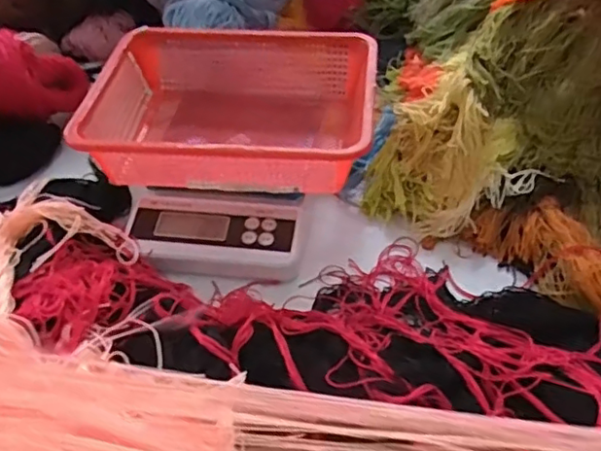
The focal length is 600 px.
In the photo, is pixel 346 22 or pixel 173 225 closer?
pixel 173 225

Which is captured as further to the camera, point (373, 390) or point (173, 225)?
point (173, 225)

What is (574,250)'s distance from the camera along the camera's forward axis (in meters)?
0.48

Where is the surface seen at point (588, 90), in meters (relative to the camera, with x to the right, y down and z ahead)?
(0.259, -0.121, 0.540)

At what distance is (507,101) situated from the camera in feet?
1.78

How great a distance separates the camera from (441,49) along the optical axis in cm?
61.8

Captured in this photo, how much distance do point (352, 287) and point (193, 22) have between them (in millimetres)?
336

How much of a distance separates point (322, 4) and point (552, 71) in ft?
0.91

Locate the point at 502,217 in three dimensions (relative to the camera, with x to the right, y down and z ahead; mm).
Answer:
(175, -7, 523)

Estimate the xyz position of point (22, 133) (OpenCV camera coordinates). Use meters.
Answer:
(-0.286, -0.095, 0.620)

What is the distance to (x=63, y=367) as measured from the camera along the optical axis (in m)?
0.40

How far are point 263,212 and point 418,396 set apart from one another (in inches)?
8.45

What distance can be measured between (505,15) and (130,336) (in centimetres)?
43.3

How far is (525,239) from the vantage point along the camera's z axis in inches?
19.96

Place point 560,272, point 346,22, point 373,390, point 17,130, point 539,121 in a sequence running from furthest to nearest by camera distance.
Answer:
1. point 346,22
2. point 17,130
3. point 539,121
4. point 560,272
5. point 373,390

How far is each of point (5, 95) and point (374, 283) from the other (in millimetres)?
412

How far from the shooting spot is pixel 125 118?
57.8cm

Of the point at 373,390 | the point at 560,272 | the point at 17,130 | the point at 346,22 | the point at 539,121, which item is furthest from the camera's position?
the point at 346,22

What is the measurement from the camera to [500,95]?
52.7 cm

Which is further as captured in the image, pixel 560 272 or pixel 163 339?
pixel 560 272

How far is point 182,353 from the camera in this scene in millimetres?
412

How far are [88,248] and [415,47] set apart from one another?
40.6cm

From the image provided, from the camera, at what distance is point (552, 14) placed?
540 millimetres
